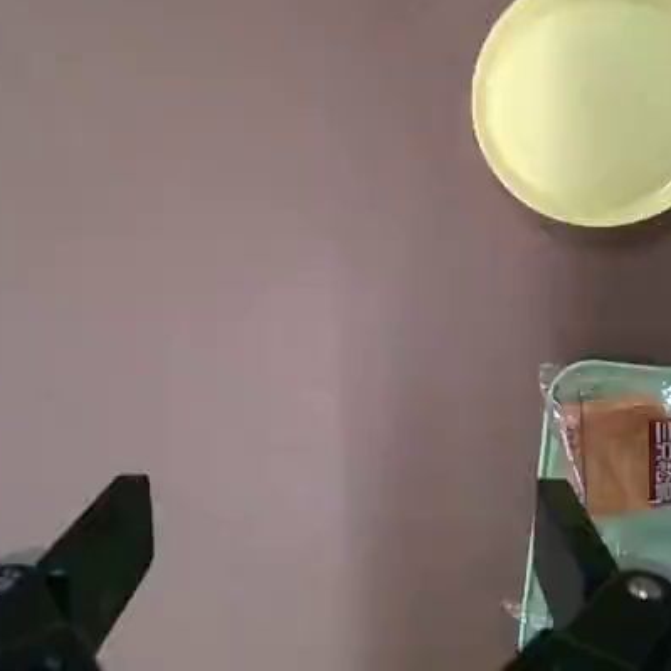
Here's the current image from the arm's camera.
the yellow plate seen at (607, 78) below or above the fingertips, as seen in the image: above
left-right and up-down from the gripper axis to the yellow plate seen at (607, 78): right by 16.9 centimeters, up by 15.4 centimeters
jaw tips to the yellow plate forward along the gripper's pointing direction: 34.6 centimeters
